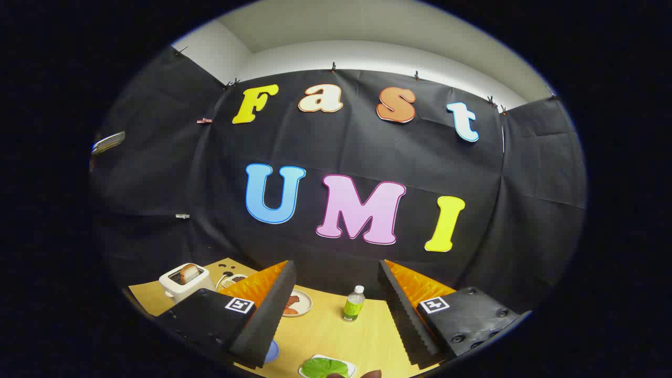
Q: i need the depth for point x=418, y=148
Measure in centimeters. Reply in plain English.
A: It's 67.1 cm away.
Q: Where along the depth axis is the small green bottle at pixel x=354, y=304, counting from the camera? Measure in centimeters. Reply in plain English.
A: I'd estimate 45.3 cm.
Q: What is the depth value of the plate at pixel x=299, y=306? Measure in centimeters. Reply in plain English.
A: About 53.8 cm from the camera.
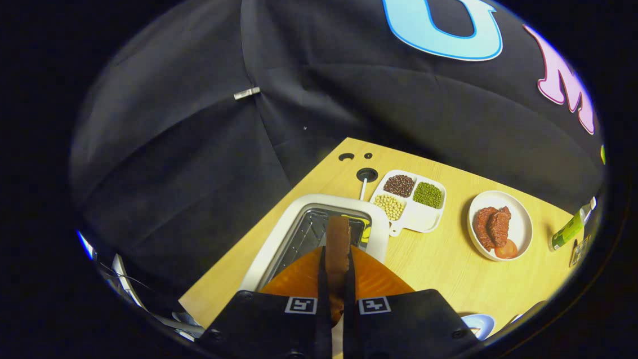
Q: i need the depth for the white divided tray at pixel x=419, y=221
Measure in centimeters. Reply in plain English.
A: It's 30.7 cm away.
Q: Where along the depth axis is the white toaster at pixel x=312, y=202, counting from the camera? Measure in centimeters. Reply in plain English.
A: I'd estimate 21.2 cm.
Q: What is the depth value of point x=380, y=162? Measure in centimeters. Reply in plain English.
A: About 47.0 cm from the camera.
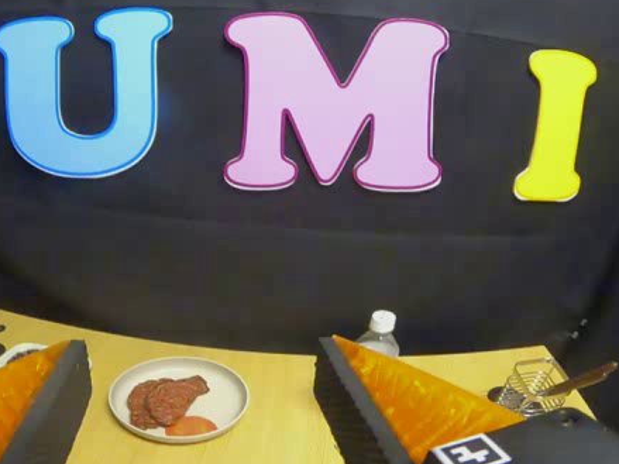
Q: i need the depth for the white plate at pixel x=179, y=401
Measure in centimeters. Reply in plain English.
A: It's 59.2 cm away.
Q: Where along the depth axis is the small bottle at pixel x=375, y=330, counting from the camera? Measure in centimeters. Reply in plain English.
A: I'd estimate 55.9 cm.
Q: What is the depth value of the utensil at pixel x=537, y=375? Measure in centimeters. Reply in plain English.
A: About 68.6 cm from the camera.
